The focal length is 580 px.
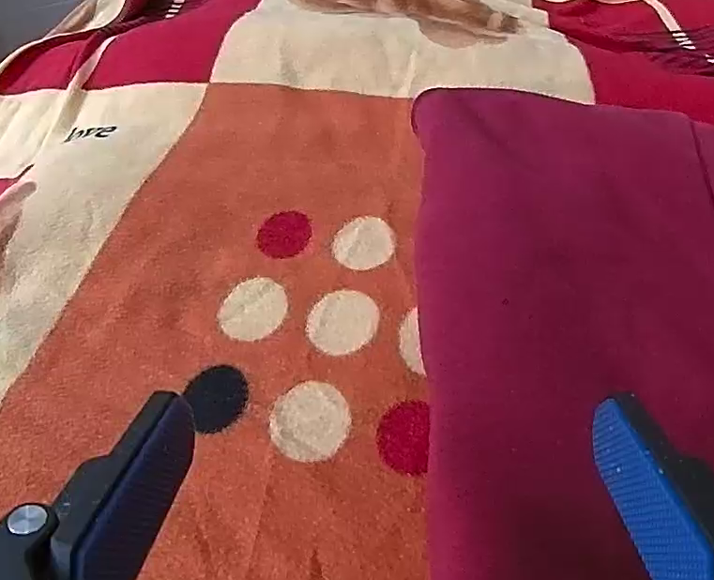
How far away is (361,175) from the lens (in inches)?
12.62

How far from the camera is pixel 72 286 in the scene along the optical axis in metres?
0.262

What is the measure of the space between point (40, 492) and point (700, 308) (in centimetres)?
25.0

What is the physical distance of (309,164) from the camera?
12.77 inches

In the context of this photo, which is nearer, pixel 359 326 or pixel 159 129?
pixel 359 326

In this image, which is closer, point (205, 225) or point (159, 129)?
point (205, 225)

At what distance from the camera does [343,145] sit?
1.095 ft

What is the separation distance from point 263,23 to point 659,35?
345 mm

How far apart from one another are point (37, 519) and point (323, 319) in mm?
189

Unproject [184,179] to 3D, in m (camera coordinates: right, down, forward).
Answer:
(-0.099, -0.061, 0.314)

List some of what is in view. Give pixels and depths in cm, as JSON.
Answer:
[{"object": "folded maroon fleece garment", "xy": [633, 341], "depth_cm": 16.2}, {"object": "patchwork fleece blanket", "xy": [211, 209], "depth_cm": 30.1}]

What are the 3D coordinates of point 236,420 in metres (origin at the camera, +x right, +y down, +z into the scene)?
(-0.047, 0.052, 0.221)

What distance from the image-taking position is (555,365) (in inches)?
6.22

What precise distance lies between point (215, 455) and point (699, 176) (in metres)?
0.219

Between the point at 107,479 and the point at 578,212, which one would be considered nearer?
the point at 107,479

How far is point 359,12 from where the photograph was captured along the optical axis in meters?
0.404

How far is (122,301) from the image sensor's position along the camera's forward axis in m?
0.259

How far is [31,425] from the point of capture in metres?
0.211
